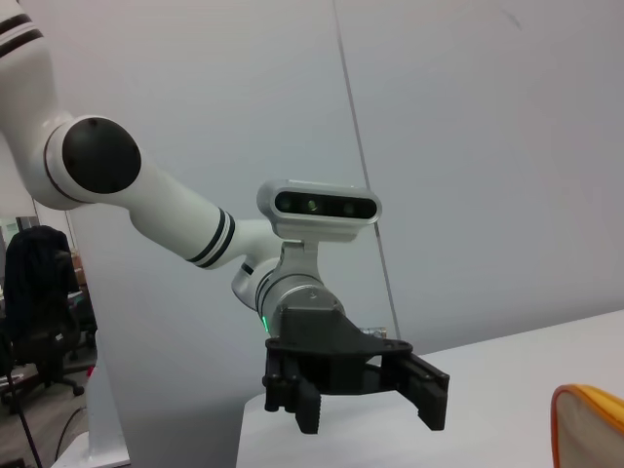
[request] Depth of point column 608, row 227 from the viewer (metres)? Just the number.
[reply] 0.874
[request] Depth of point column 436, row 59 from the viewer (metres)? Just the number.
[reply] 0.826
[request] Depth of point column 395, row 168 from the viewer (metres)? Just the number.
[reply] 0.837
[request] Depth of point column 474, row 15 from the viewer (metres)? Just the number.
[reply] 0.825
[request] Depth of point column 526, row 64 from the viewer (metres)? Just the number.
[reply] 0.839
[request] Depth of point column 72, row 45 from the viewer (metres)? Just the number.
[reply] 0.781
